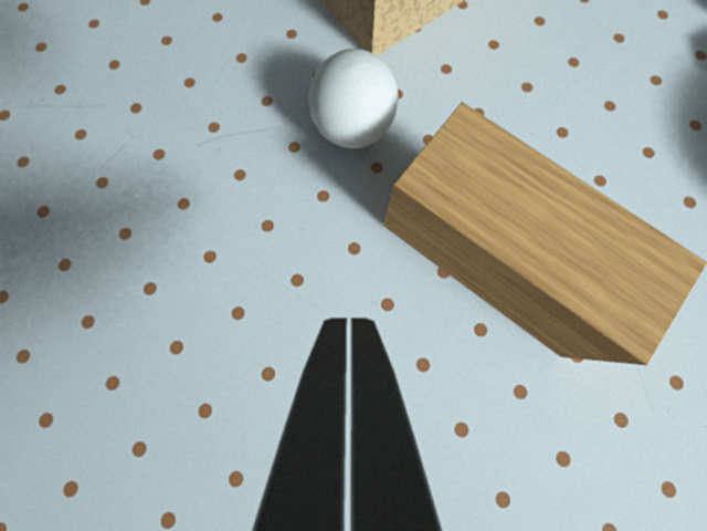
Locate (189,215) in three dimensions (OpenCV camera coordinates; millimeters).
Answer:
(-85, -26, 176)

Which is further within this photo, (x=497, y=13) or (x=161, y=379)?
(x=497, y=13)

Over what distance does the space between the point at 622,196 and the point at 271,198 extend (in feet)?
0.60

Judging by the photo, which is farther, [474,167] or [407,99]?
[407,99]

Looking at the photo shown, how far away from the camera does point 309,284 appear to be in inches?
6.61

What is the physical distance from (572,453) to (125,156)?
26.3 centimetres

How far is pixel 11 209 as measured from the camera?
17.7 centimetres

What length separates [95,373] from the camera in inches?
6.30

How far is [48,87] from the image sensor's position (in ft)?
0.63

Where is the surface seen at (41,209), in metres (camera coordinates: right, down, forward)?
(-0.162, -0.029, 0.177)

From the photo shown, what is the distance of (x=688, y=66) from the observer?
0.632 feet

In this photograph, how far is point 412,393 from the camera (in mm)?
157

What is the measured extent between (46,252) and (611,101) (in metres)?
0.31

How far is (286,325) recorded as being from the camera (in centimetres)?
16.4

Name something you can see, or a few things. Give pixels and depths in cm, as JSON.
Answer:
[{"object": "block", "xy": [540, 243], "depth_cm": 12.1}, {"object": "ball", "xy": [352, 99], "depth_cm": 14.5}]

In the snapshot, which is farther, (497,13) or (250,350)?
(497,13)

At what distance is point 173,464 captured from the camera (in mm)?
152

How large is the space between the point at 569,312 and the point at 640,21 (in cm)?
20.1
